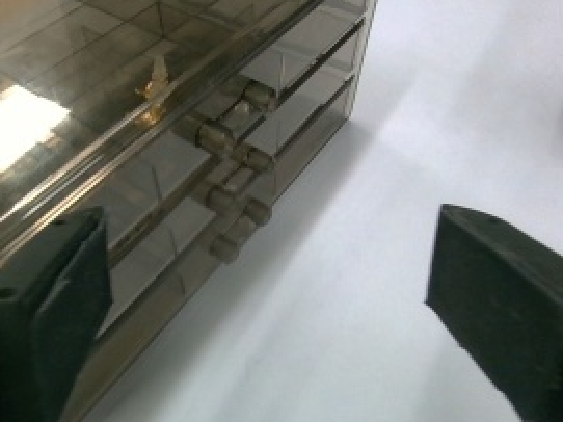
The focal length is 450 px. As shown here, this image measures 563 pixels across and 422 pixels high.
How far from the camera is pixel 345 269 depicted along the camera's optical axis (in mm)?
222

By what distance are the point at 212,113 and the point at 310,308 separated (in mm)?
103

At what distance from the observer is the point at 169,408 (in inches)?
7.00

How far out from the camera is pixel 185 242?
0.584ft

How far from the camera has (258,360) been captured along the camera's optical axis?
19.3 cm

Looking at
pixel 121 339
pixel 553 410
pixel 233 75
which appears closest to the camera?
pixel 553 410

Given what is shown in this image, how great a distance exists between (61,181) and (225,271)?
4.47 inches

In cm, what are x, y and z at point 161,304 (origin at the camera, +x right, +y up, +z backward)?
(-5.1, -3.9, -18.5)

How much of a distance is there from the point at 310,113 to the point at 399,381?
0.421 ft

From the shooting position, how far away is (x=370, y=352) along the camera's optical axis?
20.0 cm

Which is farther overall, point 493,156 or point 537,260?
point 493,156

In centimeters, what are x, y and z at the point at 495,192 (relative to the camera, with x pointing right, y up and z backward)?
(11.4, 1.0, -25.9)

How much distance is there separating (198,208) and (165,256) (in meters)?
0.022

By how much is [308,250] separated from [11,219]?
15.2 centimetres

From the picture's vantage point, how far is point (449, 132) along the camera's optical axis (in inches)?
11.14

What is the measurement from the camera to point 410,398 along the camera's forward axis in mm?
191

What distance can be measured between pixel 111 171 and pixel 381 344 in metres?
0.140

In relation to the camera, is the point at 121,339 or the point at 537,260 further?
the point at 121,339

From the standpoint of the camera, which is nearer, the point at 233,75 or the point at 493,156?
the point at 233,75

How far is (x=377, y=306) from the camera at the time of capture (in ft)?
0.698

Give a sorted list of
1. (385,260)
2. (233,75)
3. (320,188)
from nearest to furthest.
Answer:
1. (233,75)
2. (385,260)
3. (320,188)

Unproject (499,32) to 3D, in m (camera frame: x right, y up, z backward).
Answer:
(0.159, 0.132, -0.350)

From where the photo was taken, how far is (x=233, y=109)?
15.9cm
